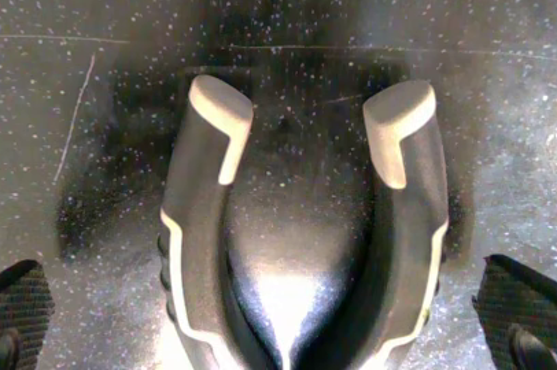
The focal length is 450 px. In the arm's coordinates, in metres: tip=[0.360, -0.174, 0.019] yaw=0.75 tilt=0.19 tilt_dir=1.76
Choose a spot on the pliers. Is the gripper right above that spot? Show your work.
Pliers: at (221, 218)
Going straight down, the gripper lands at: (252, 267)
Offset right in the image ≈ -0.006 m
Offset up in the image ≈ 0.021 m
Image right, in the arm's axes = (cos(yaw), sin(yaw)) = (cos(0.75), sin(0.75)) = (0.732, 0.682)
Image up, in the arm's axes = (-sin(yaw), cos(yaw)) = (-0.682, 0.732)
Move = offset right × image right + offset up × image up = -0.006 × (0.732, 0.682) + 0.021 × (-0.682, 0.732) = (-0.019, 0.011) m
New position = tip + move = (0.360, -0.174) + (-0.019, 0.011) = (0.341, -0.163) m
Length of the move = √((-0.019)² + 0.011²) = 0.022 m
Lined up (within 0.02 m)? 0.022 ≥ 0.02, so no
